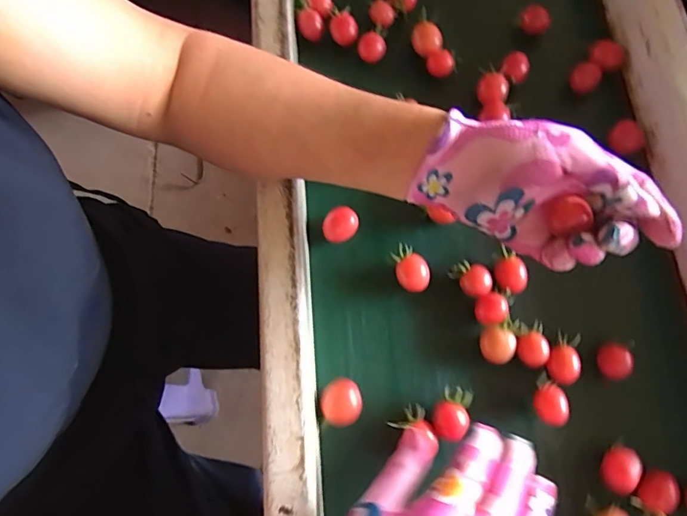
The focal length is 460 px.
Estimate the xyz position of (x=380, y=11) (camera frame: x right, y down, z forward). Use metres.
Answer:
(0.036, -0.242, 0.451)

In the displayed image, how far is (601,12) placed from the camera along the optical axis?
18.19 inches

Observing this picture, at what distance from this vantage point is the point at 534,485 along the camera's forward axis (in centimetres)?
30.1

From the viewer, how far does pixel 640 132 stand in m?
0.411

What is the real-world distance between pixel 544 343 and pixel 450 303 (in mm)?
77

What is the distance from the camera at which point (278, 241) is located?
345 millimetres

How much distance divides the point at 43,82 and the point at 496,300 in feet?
1.117

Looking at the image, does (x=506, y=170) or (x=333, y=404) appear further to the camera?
(x=333, y=404)

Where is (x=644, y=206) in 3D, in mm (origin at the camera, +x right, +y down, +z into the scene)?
(169, -29, 258)

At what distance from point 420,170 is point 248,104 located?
12.9 centimetres

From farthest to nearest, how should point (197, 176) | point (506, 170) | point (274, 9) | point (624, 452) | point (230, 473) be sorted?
point (197, 176), point (230, 473), point (274, 9), point (624, 452), point (506, 170)

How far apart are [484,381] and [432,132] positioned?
0.659ft

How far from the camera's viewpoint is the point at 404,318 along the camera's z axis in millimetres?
389

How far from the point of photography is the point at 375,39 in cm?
43.9

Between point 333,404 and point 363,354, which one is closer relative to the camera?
point 333,404

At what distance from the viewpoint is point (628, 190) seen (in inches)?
10.08

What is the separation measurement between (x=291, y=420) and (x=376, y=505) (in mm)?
75

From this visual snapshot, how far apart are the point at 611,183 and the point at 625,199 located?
0.012m

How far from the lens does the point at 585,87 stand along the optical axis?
1.412ft

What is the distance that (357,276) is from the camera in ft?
1.304

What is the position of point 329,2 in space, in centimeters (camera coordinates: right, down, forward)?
(-1.4, -25.2, 45.3)

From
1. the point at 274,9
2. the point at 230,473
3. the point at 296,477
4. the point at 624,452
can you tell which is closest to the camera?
the point at 296,477

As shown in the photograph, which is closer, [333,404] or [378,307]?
[333,404]
